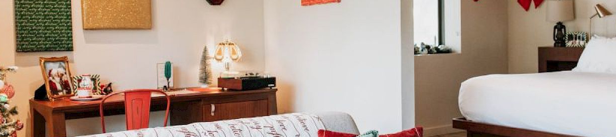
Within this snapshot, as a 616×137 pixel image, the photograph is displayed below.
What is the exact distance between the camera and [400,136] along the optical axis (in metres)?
2.65

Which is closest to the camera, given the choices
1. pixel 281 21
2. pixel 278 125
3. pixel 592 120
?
pixel 278 125

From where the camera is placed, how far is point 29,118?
5.08 m

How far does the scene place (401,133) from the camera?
8.76 ft

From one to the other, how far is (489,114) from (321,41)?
1.42 metres

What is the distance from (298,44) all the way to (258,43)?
0.51 meters

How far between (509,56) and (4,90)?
16.3 ft

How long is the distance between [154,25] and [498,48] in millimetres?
3518

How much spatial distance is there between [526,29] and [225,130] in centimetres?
510

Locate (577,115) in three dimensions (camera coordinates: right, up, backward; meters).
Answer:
(1.62, -0.28, -4.41)

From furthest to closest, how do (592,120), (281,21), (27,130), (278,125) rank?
(281,21) > (27,130) > (592,120) > (278,125)

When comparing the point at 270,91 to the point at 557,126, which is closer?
the point at 557,126

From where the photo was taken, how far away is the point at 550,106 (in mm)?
4549

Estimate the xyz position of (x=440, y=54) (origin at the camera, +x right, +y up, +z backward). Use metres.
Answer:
(1.22, 0.13, -6.70)

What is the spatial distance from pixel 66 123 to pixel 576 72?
12.8 ft

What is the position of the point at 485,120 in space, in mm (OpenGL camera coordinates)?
(1227, -362, -5041)

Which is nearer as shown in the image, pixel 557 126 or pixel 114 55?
pixel 557 126

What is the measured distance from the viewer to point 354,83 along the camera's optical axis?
210 inches

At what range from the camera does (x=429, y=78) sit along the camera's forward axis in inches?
262

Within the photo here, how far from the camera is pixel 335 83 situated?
552 cm

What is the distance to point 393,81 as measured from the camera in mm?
4960

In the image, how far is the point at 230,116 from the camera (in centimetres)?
537

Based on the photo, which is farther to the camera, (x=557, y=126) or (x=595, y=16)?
(x=595, y=16)
